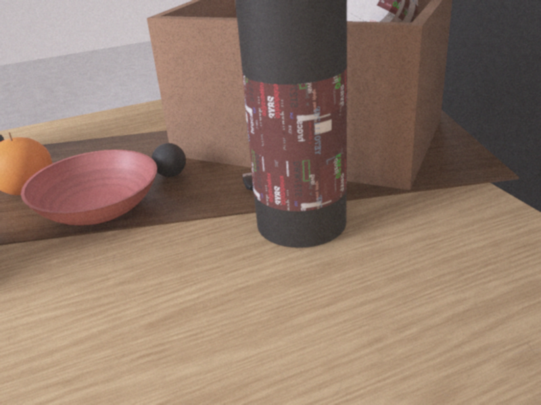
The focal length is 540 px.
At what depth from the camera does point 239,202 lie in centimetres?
57.3

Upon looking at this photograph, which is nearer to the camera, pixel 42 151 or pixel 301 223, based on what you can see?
pixel 301 223

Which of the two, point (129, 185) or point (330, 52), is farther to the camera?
point (129, 185)

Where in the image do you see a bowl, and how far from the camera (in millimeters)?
[90, 186], 613 millimeters

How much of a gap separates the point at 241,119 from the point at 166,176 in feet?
0.358

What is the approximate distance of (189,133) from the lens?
0.655 meters

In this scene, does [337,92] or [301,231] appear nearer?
[337,92]

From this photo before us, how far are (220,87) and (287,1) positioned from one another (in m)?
0.230

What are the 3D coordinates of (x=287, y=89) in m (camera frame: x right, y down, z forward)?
(0.013, -0.088, 0.418)

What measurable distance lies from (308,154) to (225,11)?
1.219 ft

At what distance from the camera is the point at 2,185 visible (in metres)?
0.591

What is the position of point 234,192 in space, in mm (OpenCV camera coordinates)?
(-39, -12, 594)

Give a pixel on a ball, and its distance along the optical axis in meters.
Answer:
(169,159), 0.610 meters

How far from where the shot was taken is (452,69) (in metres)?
1.052

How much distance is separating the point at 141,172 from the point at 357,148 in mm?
240

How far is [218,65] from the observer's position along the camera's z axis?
0.592 metres

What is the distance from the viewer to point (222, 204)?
0.573 m

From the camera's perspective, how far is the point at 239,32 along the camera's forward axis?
42.6 cm

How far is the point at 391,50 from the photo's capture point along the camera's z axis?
0.507 meters
